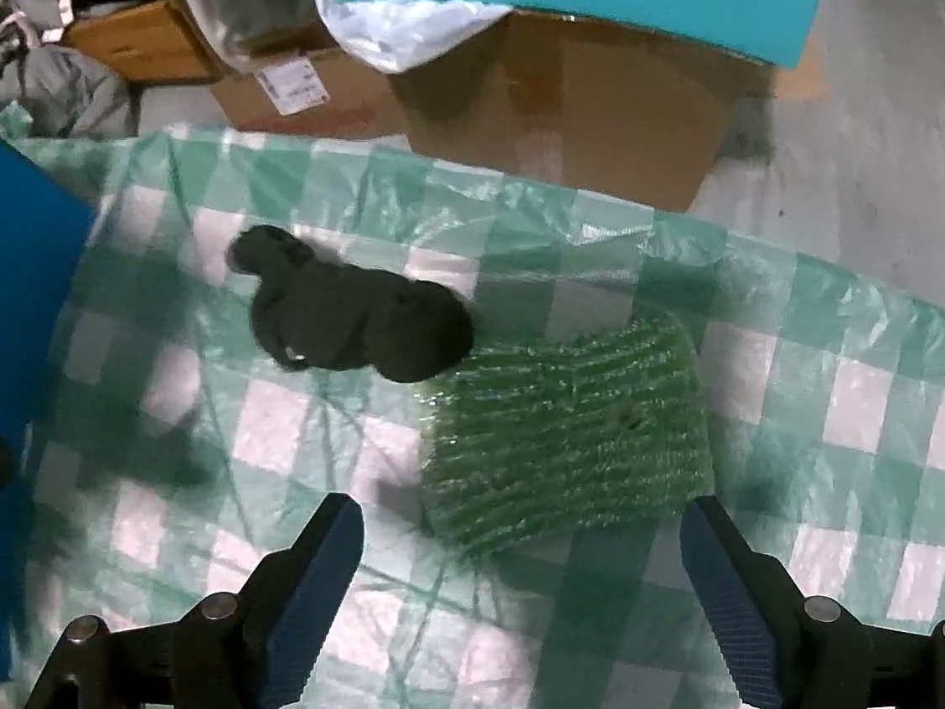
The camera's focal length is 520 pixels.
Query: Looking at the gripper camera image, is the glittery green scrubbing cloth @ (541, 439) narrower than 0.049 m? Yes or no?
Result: no
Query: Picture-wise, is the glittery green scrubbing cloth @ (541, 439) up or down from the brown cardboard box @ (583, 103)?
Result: down
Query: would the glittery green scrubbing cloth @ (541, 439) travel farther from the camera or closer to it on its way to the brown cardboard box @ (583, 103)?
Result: farther
